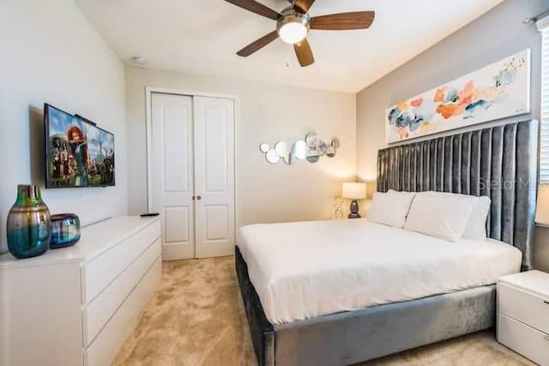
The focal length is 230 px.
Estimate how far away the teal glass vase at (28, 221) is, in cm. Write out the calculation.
Opposite edges: (27, 184), (27, 258)
Physical span: about 39.1 cm
Span in the image = 258 - 184 = 74 px
Distance from the camera = focal length * physical span / span in the image = 230 * 39.1 / 74 = 121.5 cm
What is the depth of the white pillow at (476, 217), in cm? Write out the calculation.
Opposite edges: (479, 196), (474, 239)
Physical span: about 38.5 cm
Span in the image = sqrt((479 - 474)^2 + (239 - 196)^2) = 43 px
Distance from the camera = focal length * physical span / span in the image = 230 * 38.5 / 43 = 205.9 cm
